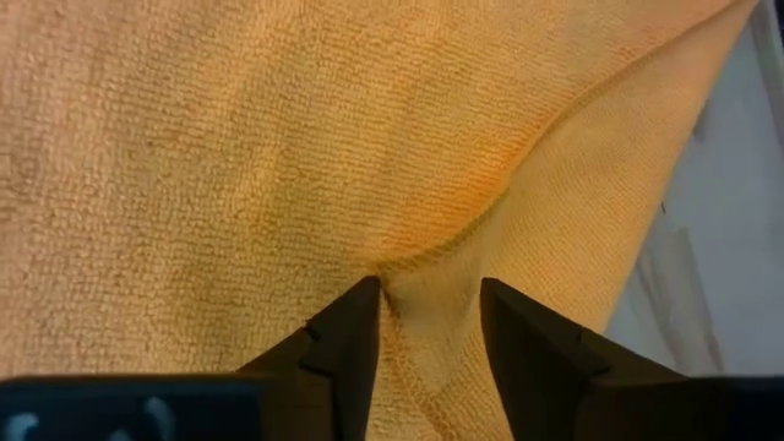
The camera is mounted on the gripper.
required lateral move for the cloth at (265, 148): left
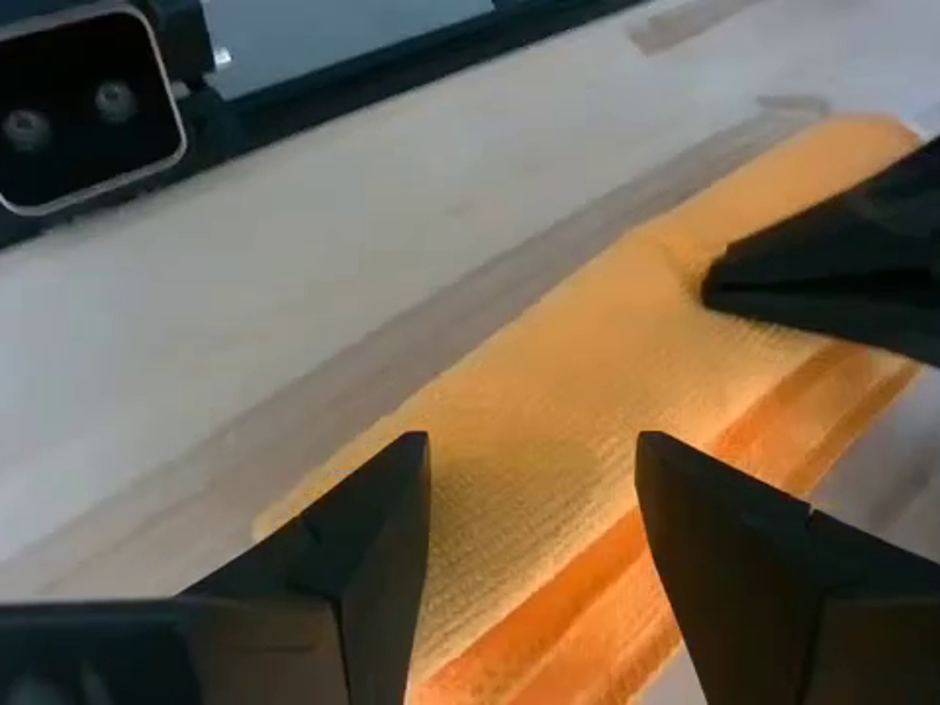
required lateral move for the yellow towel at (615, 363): right
